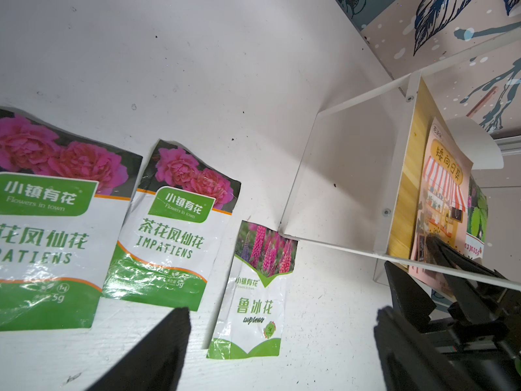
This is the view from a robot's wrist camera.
What is the remaining forward travel for the fingers to reach the seed bag located at (444,189)? Answer: about 18.1 centimetres
How far must the jaws travel forward to reach the level of the smaller packet located at (262,291)? Answer: about 14.3 centimetres
How much lateral travel brings the tool tip in line with the smaller packet located at (262,291)? Answer: left by 2.8 centimetres
Left/right offset of the seed bag located at (444,189) with respect to the end effector? Answer: right by 20.1 centimetres
